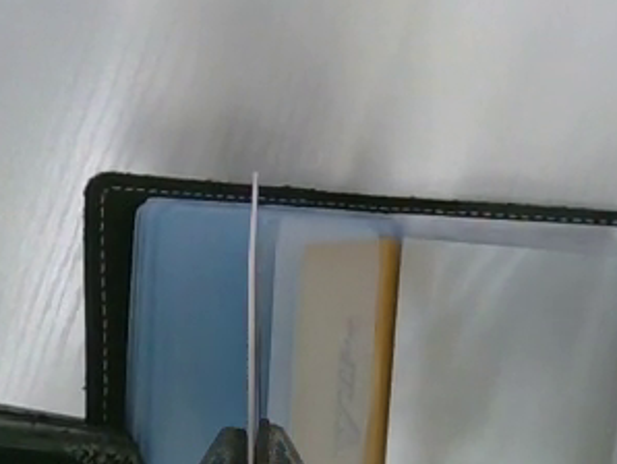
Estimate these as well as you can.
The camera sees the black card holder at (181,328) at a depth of 171 millimetres.
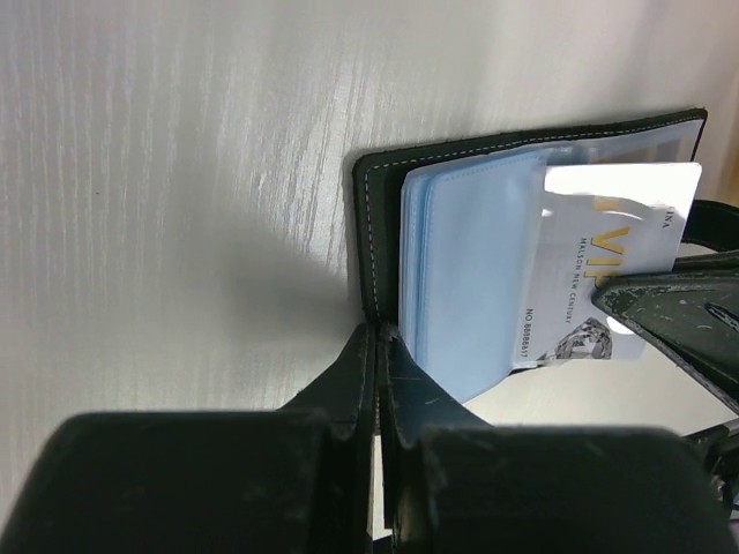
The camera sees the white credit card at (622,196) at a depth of 149 millimetres.
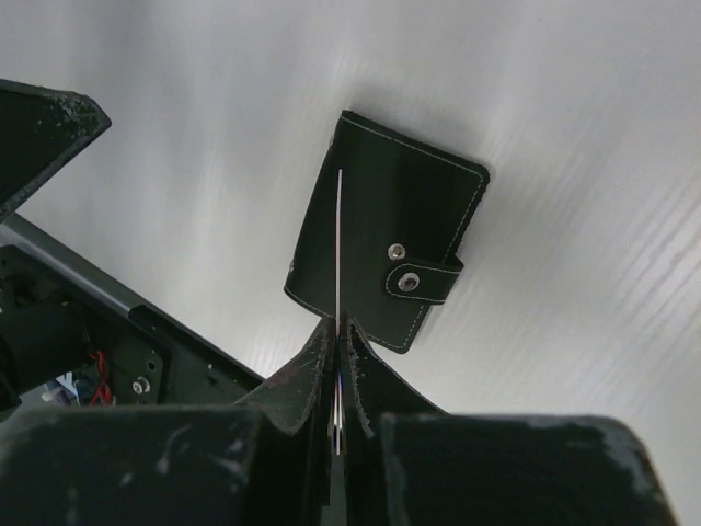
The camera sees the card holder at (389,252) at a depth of 210 millimetres.
